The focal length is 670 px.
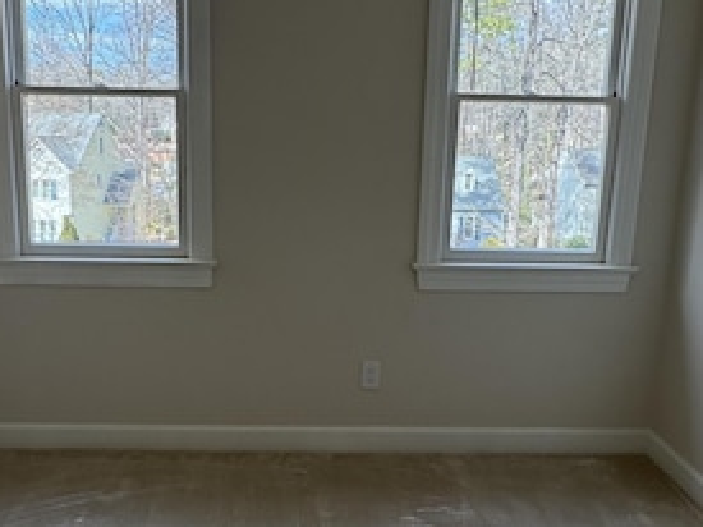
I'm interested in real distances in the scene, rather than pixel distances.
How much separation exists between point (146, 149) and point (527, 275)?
64.5 inches

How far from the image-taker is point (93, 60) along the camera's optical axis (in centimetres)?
253

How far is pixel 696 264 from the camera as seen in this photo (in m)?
2.73

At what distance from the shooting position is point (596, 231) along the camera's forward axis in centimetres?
287

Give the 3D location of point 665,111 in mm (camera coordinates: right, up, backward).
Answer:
(1235, 609, -2730)

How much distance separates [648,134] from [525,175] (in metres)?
0.49

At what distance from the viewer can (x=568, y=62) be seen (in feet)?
8.89

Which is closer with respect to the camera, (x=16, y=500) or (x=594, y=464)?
(x=16, y=500)

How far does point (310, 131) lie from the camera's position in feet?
8.64

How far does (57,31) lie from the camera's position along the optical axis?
250 cm

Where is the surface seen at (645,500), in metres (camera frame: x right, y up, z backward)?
(1.13, -0.91, -2.71)

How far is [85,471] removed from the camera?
2.67 meters

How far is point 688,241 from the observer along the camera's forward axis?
9.08ft

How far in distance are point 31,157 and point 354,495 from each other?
185 centimetres

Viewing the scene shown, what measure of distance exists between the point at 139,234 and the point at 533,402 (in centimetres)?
183

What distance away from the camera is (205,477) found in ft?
8.82

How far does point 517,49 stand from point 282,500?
198cm

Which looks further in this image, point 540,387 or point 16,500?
point 540,387

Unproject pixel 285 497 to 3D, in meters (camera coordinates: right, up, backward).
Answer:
(-0.26, -0.89, -2.58)

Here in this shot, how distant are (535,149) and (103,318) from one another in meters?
1.92
